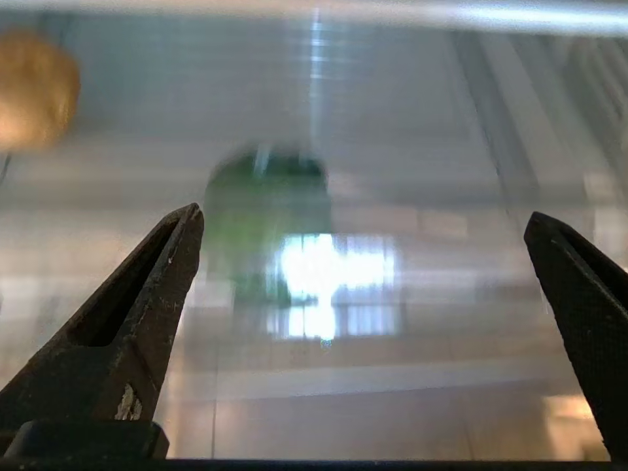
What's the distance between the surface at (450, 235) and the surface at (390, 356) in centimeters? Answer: 9.3
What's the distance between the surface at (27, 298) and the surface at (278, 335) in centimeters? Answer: 16.9
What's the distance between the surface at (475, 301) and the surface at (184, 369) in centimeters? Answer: 20.6
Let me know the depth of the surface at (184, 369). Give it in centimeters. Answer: 27.7
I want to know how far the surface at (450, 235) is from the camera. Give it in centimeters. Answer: 29.2
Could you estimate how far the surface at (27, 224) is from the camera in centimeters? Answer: 26.7
